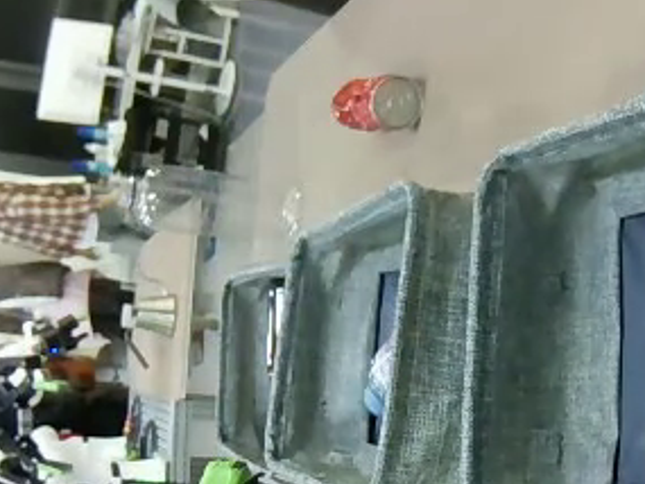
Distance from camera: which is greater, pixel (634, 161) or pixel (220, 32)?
pixel (220, 32)
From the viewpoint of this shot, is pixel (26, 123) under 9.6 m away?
Yes
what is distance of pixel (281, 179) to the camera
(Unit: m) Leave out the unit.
1.146
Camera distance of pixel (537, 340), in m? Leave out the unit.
0.480
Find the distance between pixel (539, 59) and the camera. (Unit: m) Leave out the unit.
0.579
